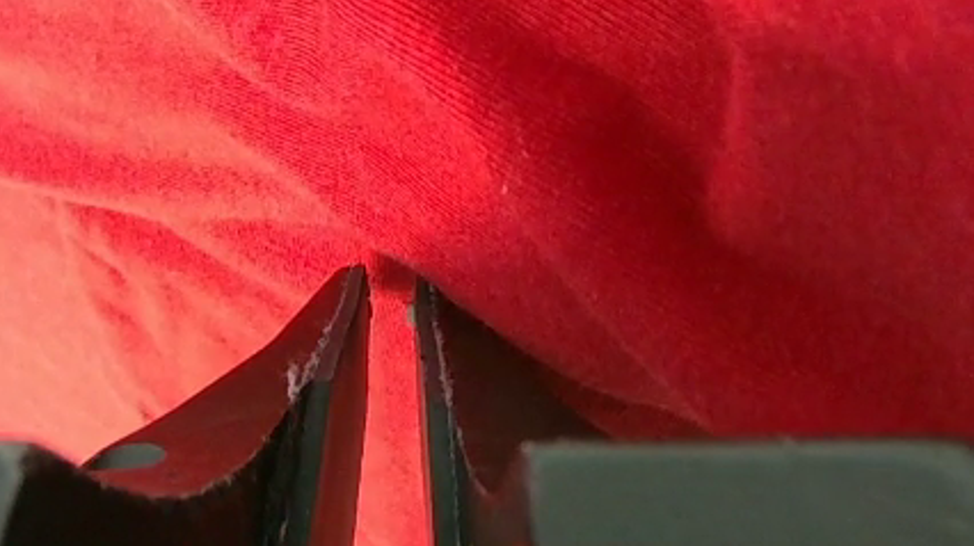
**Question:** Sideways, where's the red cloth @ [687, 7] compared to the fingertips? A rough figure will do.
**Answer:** Looks like 0.03 m to the right.

